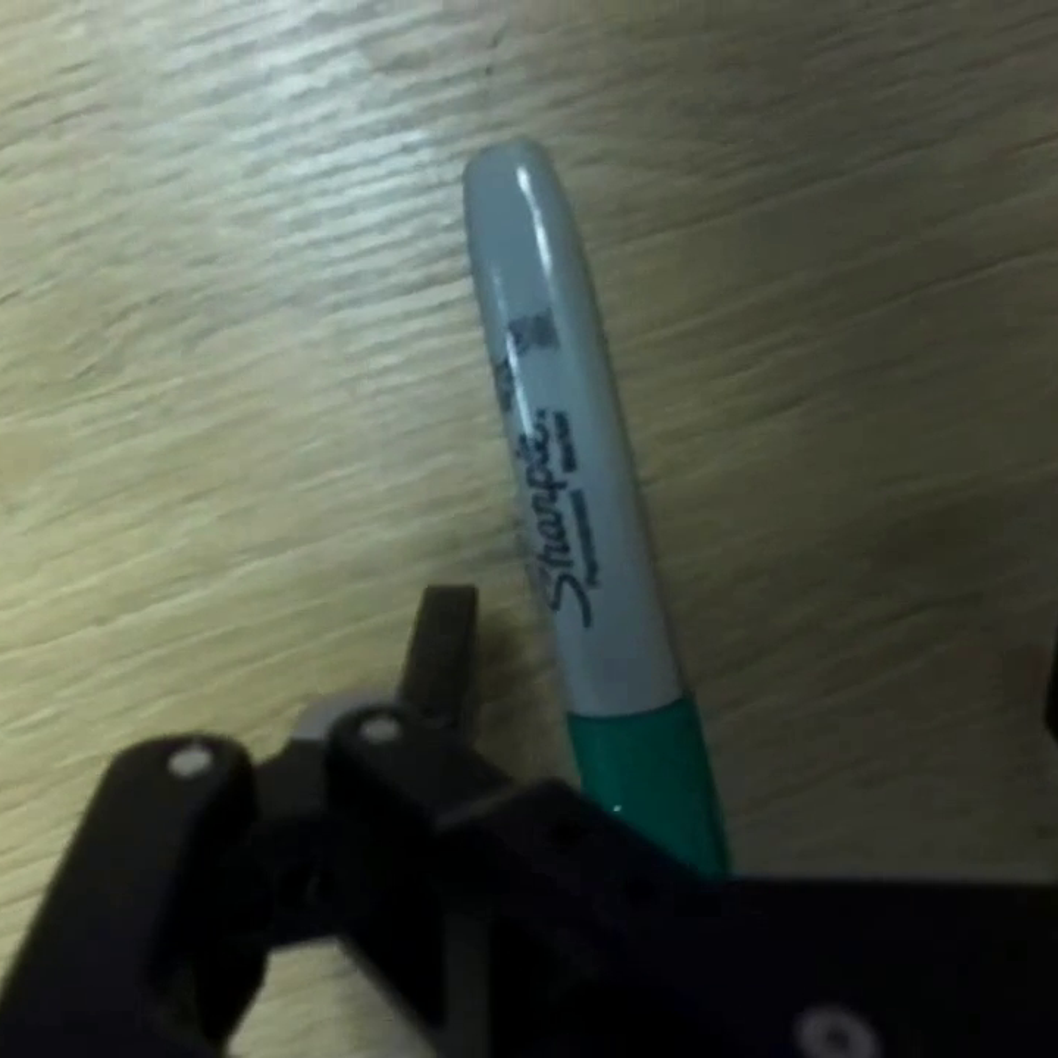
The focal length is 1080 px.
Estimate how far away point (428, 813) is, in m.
0.099
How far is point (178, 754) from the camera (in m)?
0.108
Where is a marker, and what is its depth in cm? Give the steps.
Pixel: (634, 725)
Edge pixels: (523, 530), (641, 501)
Apparent size = sqrt((641 - 523)^2 + (530 - 501)^2) = 122 px
Physical size ≈ 1.9 cm
Distance = focal length * physical size / apparent size = 1080 * 1.9 / 122 = 16.8 cm
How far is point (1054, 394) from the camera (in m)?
0.179
